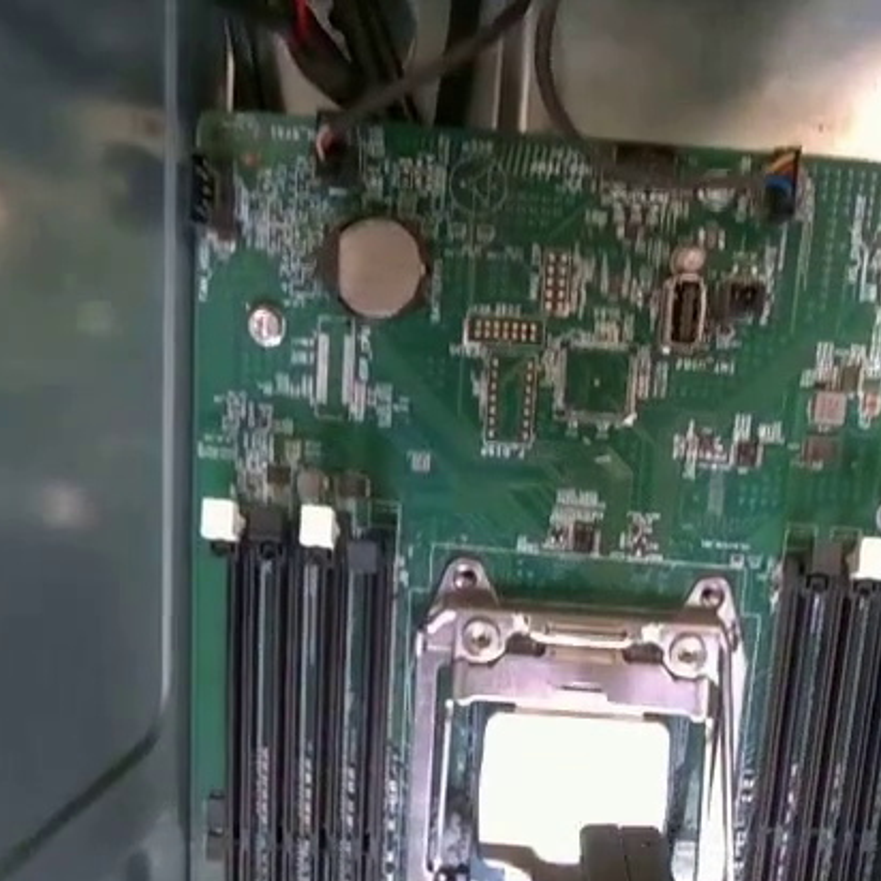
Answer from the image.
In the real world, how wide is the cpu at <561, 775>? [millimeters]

43 mm

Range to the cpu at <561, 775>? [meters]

0.193 m

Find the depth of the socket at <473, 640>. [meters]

0.190 m

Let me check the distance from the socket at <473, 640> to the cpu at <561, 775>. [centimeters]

3.7 cm

